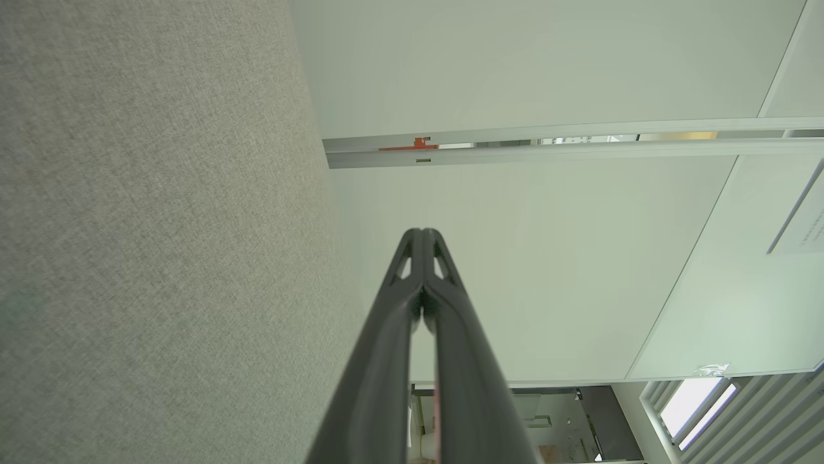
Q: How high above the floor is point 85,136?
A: It's 0 mm up.
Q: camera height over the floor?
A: It's 155 mm up.
